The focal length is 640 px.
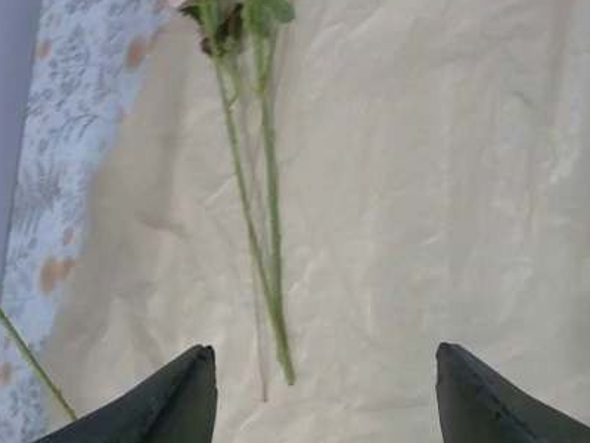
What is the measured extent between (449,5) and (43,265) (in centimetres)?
54.1

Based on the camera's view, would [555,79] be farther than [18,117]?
No

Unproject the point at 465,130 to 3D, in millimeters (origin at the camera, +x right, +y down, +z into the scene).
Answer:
(104, -55, 388)

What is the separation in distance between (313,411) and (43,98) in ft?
1.897

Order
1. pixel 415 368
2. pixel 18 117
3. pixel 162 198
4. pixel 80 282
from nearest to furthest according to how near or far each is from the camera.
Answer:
pixel 415 368 → pixel 162 198 → pixel 80 282 → pixel 18 117

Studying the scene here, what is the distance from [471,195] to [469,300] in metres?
0.063

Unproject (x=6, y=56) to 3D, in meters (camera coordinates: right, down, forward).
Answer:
(-0.404, -0.229, 0.938)

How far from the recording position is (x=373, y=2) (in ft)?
1.523

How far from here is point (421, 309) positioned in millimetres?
390

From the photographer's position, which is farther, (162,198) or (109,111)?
(109,111)

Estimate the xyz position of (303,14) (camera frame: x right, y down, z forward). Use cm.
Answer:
(0.7, -16.0, 51.1)

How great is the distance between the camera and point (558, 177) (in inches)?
13.38

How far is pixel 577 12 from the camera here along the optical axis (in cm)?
34.3

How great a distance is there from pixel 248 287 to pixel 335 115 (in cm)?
14.5

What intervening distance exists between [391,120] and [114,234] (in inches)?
12.89

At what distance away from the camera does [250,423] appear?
46.9cm

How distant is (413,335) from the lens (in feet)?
1.280

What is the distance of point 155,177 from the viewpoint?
610mm

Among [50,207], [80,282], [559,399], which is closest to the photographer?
[559,399]

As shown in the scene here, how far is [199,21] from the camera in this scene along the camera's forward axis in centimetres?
57.3

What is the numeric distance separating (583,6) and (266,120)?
248 mm

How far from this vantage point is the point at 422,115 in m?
0.413

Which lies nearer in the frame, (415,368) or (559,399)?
(559,399)
